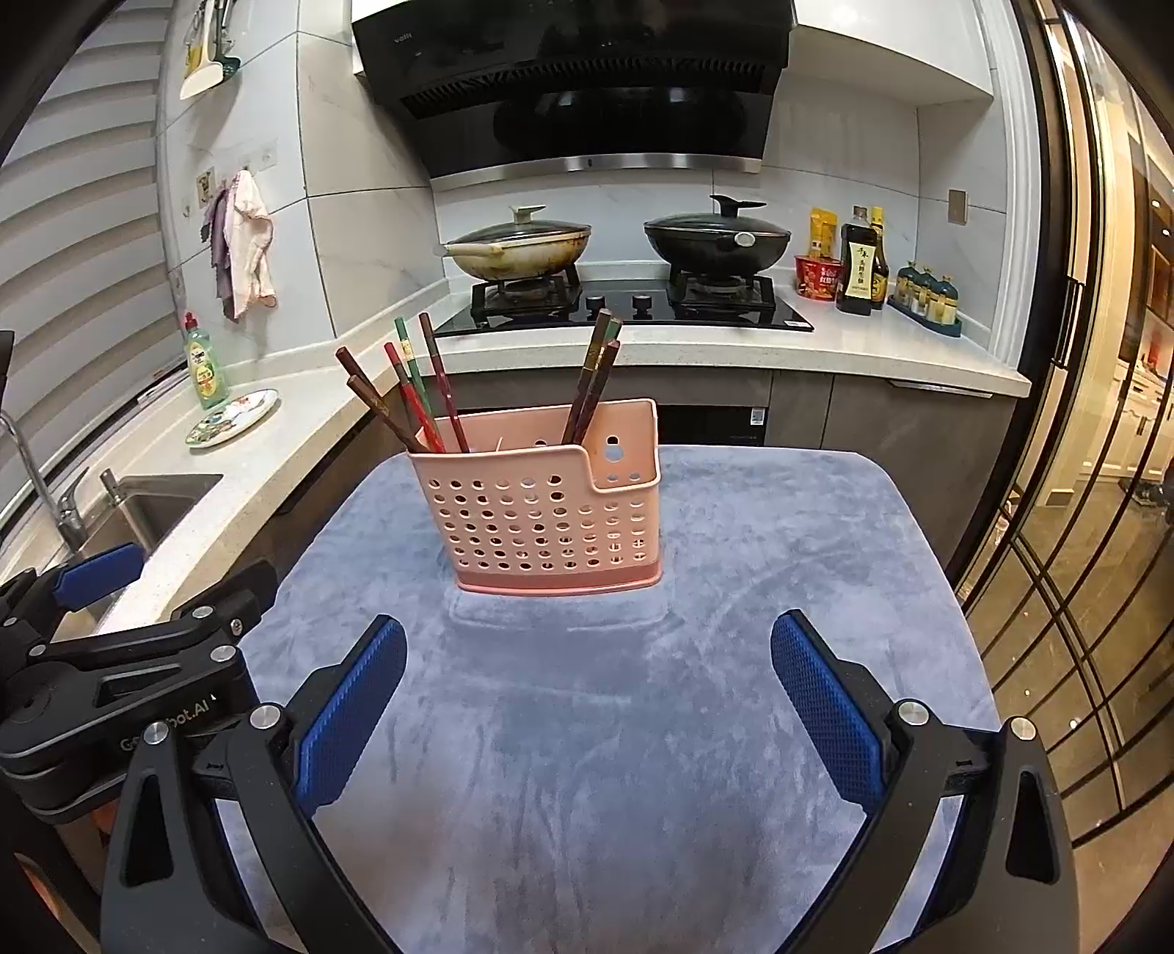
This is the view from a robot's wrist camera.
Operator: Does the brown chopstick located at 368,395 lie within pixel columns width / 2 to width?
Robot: no
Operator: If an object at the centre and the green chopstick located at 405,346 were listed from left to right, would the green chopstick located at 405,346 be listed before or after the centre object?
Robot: before
